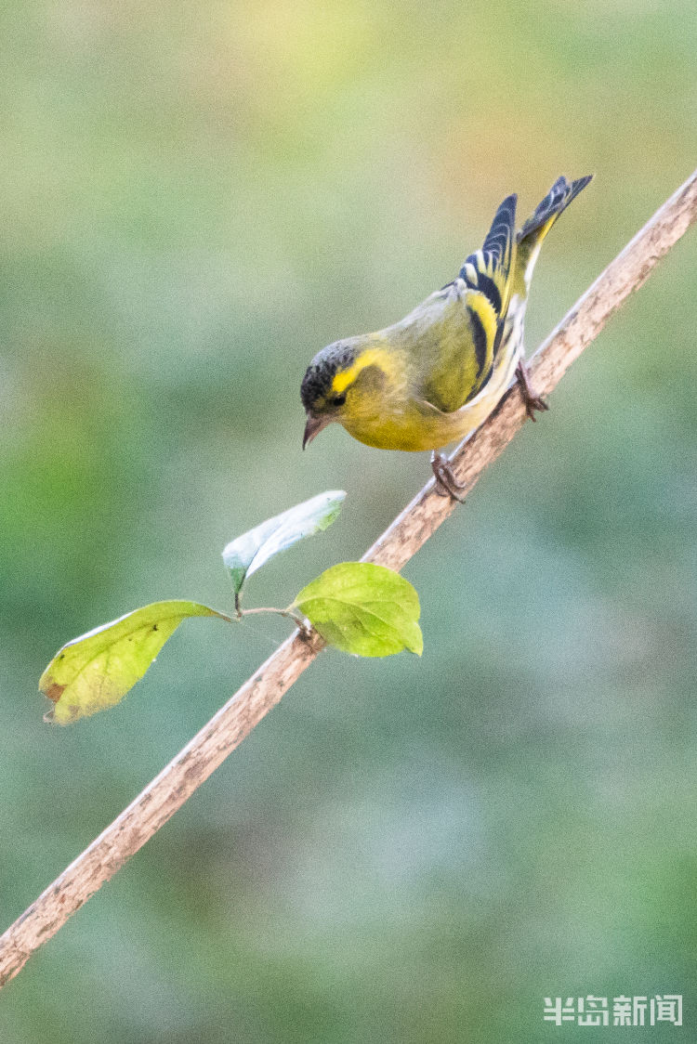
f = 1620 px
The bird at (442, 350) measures 0.048 m across.
